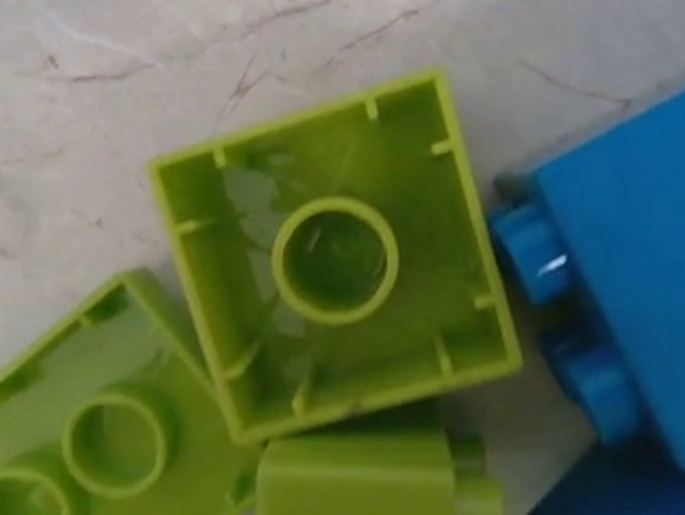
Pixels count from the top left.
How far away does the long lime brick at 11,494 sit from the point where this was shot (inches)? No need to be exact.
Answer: About 4 inches.
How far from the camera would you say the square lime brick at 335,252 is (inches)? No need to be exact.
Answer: It's 4 inches away.
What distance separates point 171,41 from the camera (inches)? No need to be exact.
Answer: Roughly 4 inches.
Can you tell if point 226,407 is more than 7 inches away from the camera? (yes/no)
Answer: No
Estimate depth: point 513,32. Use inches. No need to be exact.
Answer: The depth is 4 inches.
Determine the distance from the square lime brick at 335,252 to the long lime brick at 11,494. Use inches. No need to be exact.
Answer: Looks like 2 inches.
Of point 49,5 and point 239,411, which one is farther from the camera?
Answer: The farther one is point 49,5.
